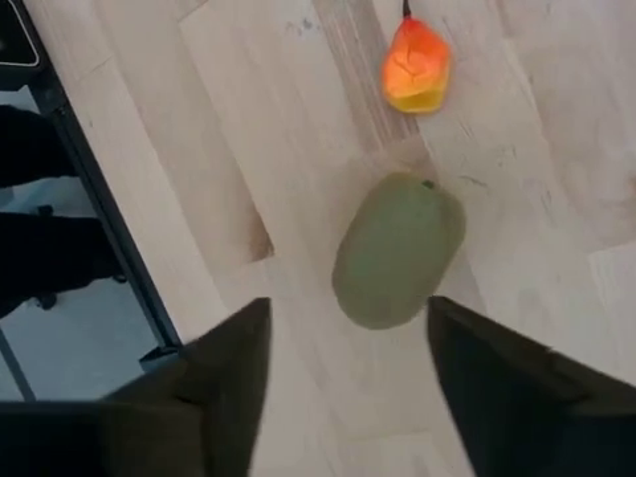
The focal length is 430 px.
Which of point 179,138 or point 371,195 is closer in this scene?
point 371,195

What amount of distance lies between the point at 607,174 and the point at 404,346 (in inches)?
4.65

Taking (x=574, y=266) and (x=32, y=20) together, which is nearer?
(x=574, y=266)

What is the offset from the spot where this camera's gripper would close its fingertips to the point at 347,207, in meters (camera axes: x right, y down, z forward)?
(0.007, -0.034, 0.102)

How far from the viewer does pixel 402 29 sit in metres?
0.17

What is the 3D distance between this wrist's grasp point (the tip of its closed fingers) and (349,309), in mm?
69

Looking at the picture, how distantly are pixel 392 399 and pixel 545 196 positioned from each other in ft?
0.42

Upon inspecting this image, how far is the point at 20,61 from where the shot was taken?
22.9 cm

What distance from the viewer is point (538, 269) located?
18.9 cm

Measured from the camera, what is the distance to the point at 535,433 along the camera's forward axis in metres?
0.06

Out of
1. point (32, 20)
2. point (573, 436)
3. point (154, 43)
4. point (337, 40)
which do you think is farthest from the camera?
point (32, 20)

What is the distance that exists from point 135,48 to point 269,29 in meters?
0.08

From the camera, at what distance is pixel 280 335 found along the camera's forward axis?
0.24 m

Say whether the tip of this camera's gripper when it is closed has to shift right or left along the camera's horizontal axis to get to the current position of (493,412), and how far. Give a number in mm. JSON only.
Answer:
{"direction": "right", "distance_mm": 24}

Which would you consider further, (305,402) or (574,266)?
(305,402)

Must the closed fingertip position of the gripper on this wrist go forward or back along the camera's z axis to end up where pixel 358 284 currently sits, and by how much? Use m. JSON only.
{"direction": "forward", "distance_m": 0.061}

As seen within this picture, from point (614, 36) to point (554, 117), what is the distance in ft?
0.11

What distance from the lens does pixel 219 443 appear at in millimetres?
64

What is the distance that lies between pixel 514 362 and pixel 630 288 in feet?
0.48

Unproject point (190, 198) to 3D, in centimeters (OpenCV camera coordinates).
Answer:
(-7.2, -2.3, 24.0)

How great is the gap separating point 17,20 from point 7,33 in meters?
0.01

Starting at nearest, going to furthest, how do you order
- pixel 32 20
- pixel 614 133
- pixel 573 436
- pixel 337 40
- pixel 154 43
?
pixel 573 436 → pixel 614 133 → pixel 337 40 → pixel 154 43 → pixel 32 20

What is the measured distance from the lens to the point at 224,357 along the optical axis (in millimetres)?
71

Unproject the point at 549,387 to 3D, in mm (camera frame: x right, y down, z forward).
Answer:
(33, 22, 62)

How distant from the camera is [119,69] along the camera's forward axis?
232mm

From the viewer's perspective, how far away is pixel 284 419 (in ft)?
0.85

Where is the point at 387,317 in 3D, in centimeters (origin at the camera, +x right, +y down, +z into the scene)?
(2.7, 3.1, 17.1)
